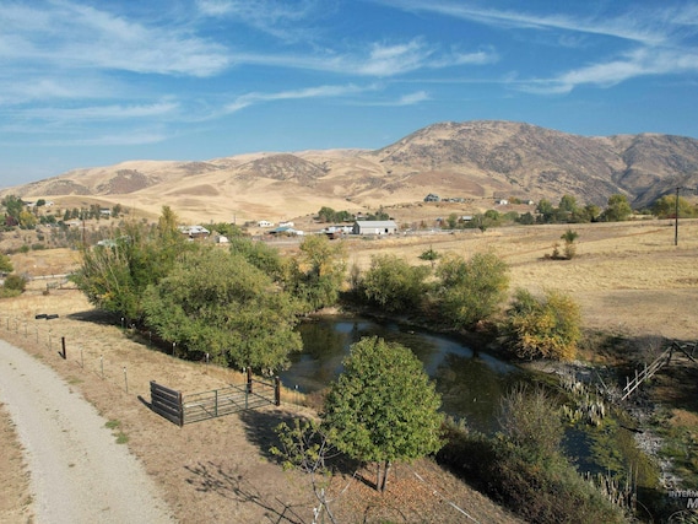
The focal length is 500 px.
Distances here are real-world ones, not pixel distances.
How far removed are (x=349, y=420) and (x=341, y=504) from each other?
2315 mm

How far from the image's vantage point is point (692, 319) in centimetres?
3385

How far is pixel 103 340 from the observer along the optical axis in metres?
31.2

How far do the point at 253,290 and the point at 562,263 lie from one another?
4581 cm

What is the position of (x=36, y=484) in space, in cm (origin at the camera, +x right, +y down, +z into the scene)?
(-831, 590, 1312)

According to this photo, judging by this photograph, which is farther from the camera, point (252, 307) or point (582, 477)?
point (252, 307)

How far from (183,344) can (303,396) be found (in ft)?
32.3

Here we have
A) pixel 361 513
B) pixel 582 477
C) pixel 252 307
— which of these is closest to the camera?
pixel 361 513

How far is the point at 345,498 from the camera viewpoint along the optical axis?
13263 mm

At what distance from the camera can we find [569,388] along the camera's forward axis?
1093 inches

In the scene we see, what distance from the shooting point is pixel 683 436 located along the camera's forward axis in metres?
21.6

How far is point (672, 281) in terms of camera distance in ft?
153

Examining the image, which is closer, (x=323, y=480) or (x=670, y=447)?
(x=323, y=480)

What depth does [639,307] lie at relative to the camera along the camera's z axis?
38.2m

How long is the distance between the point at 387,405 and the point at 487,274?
2851 centimetres

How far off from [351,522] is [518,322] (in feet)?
82.2

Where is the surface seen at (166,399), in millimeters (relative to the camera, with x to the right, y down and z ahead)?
(-6644, 5001, 18003)

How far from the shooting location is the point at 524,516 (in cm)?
1399

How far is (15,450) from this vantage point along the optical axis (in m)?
15.0

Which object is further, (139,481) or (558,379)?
(558,379)

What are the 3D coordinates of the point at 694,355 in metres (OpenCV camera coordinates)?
(19.59, 5.29, 28.39)

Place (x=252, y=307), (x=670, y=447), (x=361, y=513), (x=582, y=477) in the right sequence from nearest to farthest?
(x=361, y=513), (x=582, y=477), (x=670, y=447), (x=252, y=307)

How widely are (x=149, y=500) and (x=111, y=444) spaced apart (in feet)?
12.9
